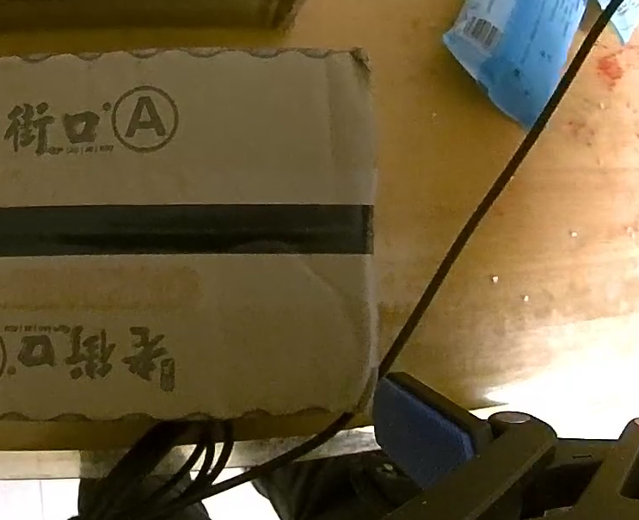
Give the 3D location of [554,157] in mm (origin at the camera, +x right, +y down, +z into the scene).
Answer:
(133, -56, 345)

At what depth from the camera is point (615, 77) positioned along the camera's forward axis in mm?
357

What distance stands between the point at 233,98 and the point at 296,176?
35 millimetres

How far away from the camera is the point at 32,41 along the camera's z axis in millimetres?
276

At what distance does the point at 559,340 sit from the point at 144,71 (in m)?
0.263

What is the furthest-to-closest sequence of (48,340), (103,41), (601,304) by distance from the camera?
(601,304), (103,41), (48,340)

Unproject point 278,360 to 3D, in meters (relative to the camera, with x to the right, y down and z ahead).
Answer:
(-0.014, 0.035, 0.226)

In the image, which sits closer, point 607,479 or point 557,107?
point 607,479

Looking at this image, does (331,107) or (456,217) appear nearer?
(331,107)

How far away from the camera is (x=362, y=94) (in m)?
0.230

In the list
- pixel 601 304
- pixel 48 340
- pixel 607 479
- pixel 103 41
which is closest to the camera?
pixel 607 479

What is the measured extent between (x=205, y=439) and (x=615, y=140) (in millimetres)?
285

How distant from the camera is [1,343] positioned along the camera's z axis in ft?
0.661

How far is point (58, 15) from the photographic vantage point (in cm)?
26.4

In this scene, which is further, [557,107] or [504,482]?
[557,107]

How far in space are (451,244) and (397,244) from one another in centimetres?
3.0

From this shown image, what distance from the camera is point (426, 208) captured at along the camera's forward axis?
325 mm

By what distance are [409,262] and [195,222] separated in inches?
5.42

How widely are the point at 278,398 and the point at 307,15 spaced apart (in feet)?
0.616

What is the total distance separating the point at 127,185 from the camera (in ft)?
0.693

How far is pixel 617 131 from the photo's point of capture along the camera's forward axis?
0.357 meters

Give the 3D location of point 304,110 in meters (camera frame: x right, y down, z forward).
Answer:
(-0.004, -0.052, 0.225)

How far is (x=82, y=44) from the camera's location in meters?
0.282
